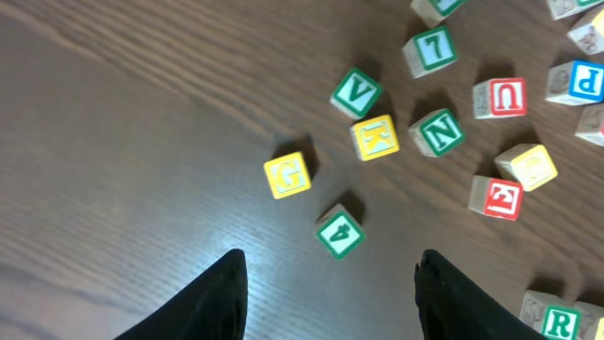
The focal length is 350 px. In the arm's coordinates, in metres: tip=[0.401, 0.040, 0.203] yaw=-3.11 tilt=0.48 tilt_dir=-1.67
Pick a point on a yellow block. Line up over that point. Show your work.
Yellow block: at (285, 168)
Where the gripper would land: (311, 190)
Error right in the picture ≈ -0.021 m
Error up in the picture ≈ 0.020 m
Picture right, in the arm's axes = (cos(yaw), sin(yaw)) = (cos(-3.11), sin(-3.11)) = (-1.000, -0.032)
Picture up, in the arm's axes = (-sin(yaw), cos(yaw)) = (0.032, -1.000)
Move = error right * picture right + error up * picture up = -0.021 * (-1.000, -0.032) + 0.020 * (0.032, -1.000) = (0.022, -0.019) m
Target = tip + move = (0.401, 0.040) + (0.022, -0.019) = (0.423, 0.021) m
Distance to move = sqrt(0.022^2 + (-0.019)^2) = 0.029 m
Lined up before the move (within 0.02 m)? 0.029 >= 0.02, so no
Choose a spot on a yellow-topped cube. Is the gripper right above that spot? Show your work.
Yellow-topped cube: at (373, 134)
Where the gripper would land: (311, 190)
Error right in the picture ≈ 0.048 m
Error up in the picture ≈ 0.048 m
Picture right, in the arm's axes = (cos(yaw), sin(yaw)) = (cos(-3.11), sin(-3.11)) = (-1.000, -0.032)
Picture up, in the arm's axes = (-sin(yaw), cos(yaw)) = (0.032, -1.000)
Move = error right * picture right + error up * picture up = 0.048 * (-1.000, -0.032) + 0.048 * (0.032, -1.000) = (-0.046, -0.050) m
Target = tip + move = (0.401, 0.040) + (-0.046, -0.050) = (0.355, -0.010) m
Distance to move = sqrt((-0.046)^2 + (-0.050)^2) = 0.068 m
Lined up (within 0.02 m)? 0.068 >= 0.02, so no
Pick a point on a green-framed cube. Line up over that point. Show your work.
Green-framed cube: at (356, 93)
Where the gripper would land: (311, 190)
Error right in the picture ≈ 0.034 m
Error up in the picture ≈ 0.080 m
Picture right, in the arm's axes = (cos(yaw), sin(yaw)) = (cos(-3.11), sin(-3.11)) = (-1.000, -0.032)
Picture up, in the arm's axes = (-sin(yaw), cos(yaw)) = (0.032, -1.000)
Move = error right * picture right + error up * picture up = 0.034 * (-1.000, -0.032) + 0.080 * (0.032, -1.000) = (-0.031, -0.081) m
Target = tip + move = (0.401, 0.040) + (-0.031, -0.081) = (0.370, -0.041) m
Distance to move = sqrt((-0.031)^2 + (-0.081)^2) = 0.087 m
Lined up before the move (within 0.02 m)? 0.087 >= 0.02, so no
